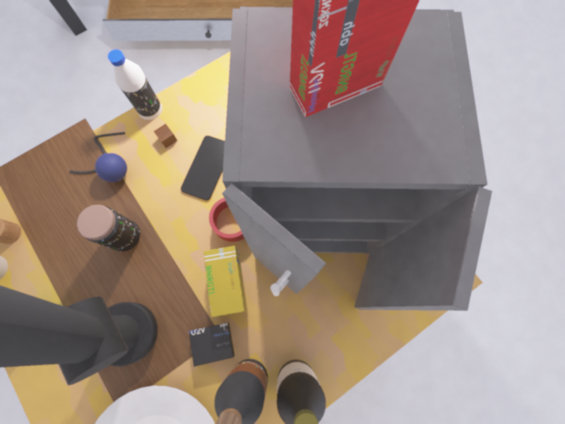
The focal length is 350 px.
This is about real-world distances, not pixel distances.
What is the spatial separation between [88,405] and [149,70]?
148.2 cm

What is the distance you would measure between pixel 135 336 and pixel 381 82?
2.077ft

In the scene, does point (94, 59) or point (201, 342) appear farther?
point (94, 59)

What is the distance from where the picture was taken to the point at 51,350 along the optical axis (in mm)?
392

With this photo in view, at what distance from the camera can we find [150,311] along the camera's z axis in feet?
2.448

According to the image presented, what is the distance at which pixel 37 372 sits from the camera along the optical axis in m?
0.721

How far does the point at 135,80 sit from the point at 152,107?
9.7cm

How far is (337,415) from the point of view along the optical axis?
4.287ft

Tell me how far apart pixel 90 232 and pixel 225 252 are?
25.5cm

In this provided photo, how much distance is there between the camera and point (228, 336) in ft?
2.339

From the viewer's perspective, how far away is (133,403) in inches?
27.25

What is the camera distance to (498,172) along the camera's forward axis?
1566 millimetres

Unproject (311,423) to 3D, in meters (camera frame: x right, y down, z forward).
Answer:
(0.035, 0.258, 0.430)

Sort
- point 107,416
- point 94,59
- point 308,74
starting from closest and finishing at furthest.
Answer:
point 308,74, point 107,416, point 94,59

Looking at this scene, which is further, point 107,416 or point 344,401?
point 344,401

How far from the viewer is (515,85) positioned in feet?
5.524

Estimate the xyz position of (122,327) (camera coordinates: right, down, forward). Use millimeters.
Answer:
(-291, 210, 640)
